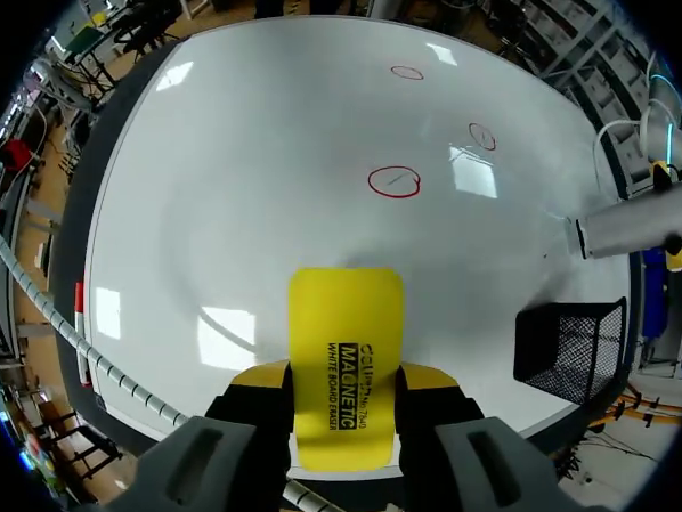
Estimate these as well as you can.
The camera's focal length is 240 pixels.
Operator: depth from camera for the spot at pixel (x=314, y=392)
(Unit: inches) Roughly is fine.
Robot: 4
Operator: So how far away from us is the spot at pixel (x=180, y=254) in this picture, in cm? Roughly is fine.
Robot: 17
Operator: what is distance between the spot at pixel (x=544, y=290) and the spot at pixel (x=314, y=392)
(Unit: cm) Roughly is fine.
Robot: 24
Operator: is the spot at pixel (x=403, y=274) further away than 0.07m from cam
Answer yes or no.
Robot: yes
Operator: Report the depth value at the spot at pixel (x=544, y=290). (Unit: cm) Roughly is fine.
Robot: 18
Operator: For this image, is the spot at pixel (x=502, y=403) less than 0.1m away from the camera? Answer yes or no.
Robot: no
